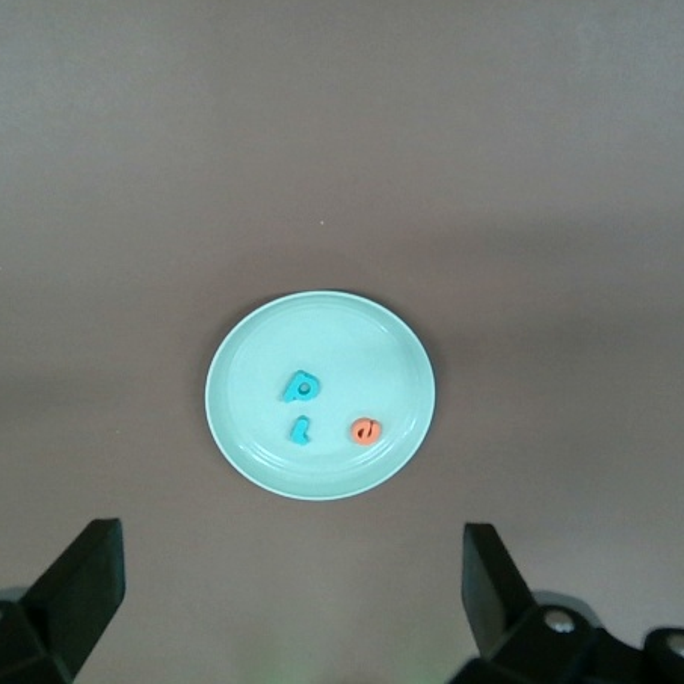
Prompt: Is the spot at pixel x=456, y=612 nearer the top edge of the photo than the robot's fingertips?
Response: no

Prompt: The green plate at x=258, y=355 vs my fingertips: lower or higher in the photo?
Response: higher

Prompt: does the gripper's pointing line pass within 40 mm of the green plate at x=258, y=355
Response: no

